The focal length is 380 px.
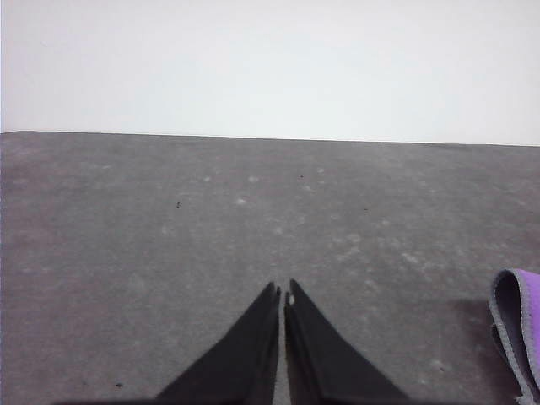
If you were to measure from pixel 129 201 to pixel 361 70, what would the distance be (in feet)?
1.53

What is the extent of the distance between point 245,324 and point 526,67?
0.83 meters

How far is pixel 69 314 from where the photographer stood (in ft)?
0.98

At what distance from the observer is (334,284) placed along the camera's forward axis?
1.154 ft

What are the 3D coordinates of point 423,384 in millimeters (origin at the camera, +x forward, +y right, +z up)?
(262, 97, -124)

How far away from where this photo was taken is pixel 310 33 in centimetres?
66.3

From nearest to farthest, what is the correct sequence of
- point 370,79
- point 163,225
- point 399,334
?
point 399,334, point 163,225, point 370,79

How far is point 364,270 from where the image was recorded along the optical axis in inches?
14.79

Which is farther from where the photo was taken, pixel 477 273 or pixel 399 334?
pixel 477 273

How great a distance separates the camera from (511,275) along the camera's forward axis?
0.29m

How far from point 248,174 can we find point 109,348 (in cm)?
34.2

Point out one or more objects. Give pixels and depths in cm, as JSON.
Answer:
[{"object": "clothes", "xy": [516, 324], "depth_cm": 28.2}]

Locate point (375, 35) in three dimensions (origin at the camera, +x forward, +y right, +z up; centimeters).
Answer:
(67.4, 16.5, 29.1)

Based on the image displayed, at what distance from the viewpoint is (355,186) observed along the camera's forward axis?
22.04 inches

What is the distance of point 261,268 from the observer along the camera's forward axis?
1.202 ft

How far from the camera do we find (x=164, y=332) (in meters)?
0.29

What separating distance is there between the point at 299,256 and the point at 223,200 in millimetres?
151

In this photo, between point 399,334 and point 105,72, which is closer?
point 399,334
